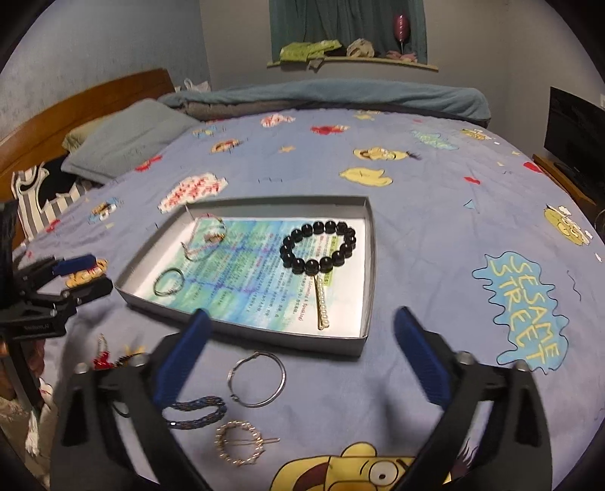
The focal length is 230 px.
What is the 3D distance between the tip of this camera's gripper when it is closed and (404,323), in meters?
0.058

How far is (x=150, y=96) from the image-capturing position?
1143 millimetres

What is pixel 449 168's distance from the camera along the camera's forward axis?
0.406 m

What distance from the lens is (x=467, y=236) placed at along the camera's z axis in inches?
9.72

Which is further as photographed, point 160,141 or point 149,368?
point 160,141

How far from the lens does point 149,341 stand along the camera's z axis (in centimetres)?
19.6

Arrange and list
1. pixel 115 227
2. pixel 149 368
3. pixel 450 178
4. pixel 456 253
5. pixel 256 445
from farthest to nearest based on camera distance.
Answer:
1. pixel 115 227
2. pixel 450 178
3. pixel 456 253
4. pixel 256 445
5. pixel 149 368

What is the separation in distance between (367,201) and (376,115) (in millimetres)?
781

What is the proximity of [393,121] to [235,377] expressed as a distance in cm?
91.9

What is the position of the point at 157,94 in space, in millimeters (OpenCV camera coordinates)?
(-1043, -1130, 1203)

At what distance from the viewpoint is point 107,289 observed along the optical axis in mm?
152

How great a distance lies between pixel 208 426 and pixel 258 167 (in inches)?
19.37

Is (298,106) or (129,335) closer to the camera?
(129,335)

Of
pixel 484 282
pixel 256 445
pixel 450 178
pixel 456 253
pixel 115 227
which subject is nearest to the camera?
pixel 256 445

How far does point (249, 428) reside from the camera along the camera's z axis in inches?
5.17

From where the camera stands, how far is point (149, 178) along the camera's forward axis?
1.853 ft

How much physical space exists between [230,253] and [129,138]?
0.934 metres

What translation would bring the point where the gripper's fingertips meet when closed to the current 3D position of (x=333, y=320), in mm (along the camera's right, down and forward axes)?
(29, 27, 68)

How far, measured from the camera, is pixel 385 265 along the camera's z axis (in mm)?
234

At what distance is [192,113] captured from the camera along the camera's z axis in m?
1.069

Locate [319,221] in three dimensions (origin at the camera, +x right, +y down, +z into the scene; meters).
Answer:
(0.026, -0.032, 0.289)

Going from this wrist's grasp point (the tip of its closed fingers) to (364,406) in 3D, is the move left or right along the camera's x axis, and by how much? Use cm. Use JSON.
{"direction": "right", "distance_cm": 4.5}

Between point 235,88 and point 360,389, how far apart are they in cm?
163.7

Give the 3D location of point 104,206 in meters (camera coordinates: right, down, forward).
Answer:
(-0.569, -0.122, 0.494)

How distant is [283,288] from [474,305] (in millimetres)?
200

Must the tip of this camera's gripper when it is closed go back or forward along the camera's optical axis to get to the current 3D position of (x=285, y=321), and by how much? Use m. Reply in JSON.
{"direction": "forward", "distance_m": 0.076}

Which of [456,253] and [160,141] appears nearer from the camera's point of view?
[456,253]
